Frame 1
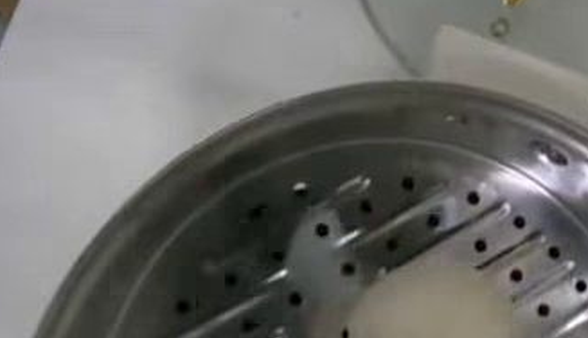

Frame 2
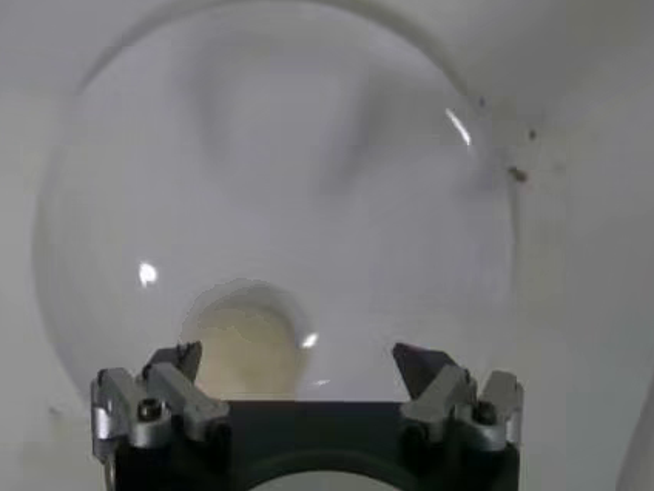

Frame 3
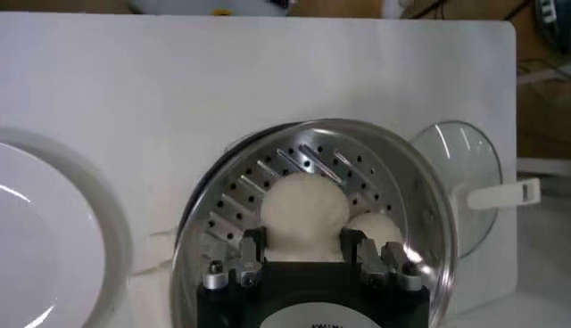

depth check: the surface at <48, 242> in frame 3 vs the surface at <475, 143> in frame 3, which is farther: The surface at <475, 143> in frame 3 is deeper.
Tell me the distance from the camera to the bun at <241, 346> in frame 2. 0.344 m, roughly.
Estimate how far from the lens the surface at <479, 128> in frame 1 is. Roughly 0.260 m.
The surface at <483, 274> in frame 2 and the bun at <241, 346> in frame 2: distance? Just about 0.179 m.
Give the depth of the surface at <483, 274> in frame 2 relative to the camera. Around 0.373 m.
